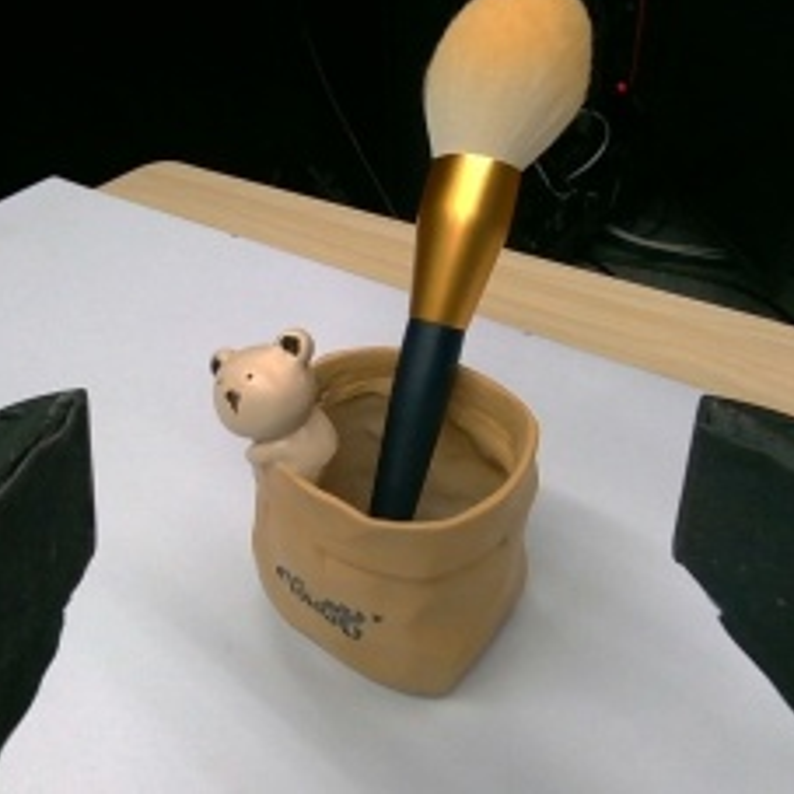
Query: To grasp the gold ferrule, what opening width is needed (cm)?
Result: 2.1 cm
Query: Range to the gold ferrule (cm)?
Result: 19.3 cm
Query: If I'm looking through this camera, how far away is the makeup brush (cm)?
Result: 18.3 cm
Query: Compute the real length of the gold ferrule. (Unit: cm)
Result: 4.3 cm
